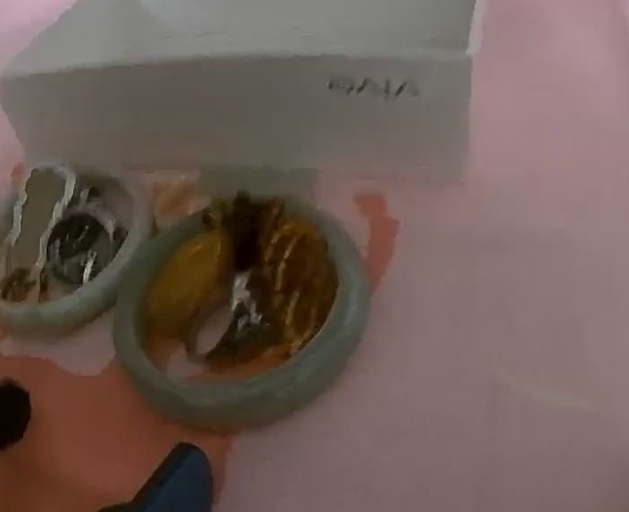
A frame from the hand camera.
The additional distance from the camera to the point at (x=46, y=168), beyond the point at (x=410, y=381), is 2 inches.
Between the point at (x=299, y=417) and the point at (x=68, y=49), the one closer to the camera is the point at (x=299, y=417).
The point at (x=243, y=464) lies at roughly 5 inches from the camera.
Measured from the camera, the point at (x=430, y=509) is 4 inches away.
The camera is separated from the point at (x=358, y=306) by 5 inches.
distance from the point at (x=46, y=168) to the point at (x=430, y=509) is roughly 6 inches
Going straight from the point at (x=68, y=49) to the point at (x=410, y=381) covers 8 inches.
